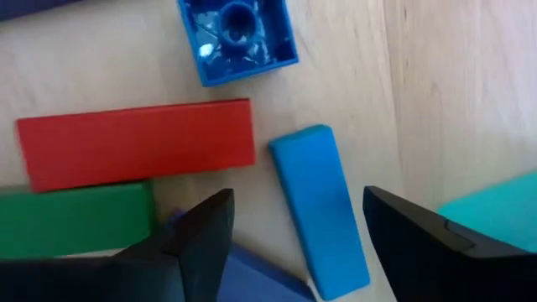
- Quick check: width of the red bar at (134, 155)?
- 2.4 centimetres
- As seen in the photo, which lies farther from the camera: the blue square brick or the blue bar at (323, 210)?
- The blue bar is further.
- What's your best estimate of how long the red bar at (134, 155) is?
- I'd put the red bar at (134, 155) at 7.5 centimetres.
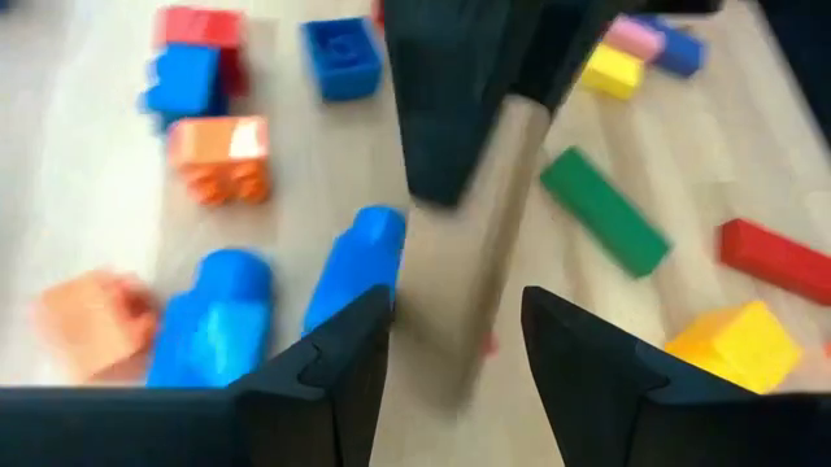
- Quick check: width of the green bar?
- 2.6 centimetres
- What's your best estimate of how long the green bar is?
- I'd put the green bar at 7.4 centimetres.
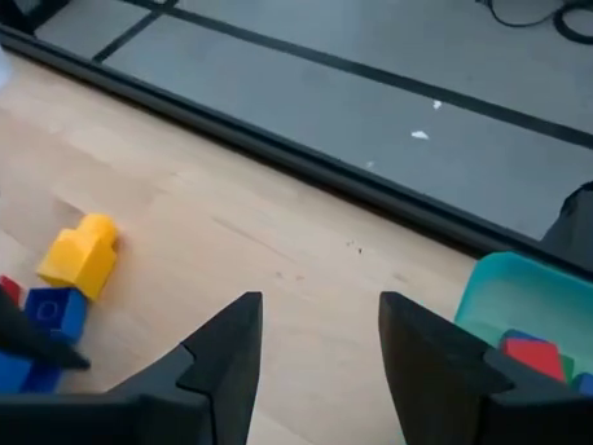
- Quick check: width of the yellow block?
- 4.4 centimetres
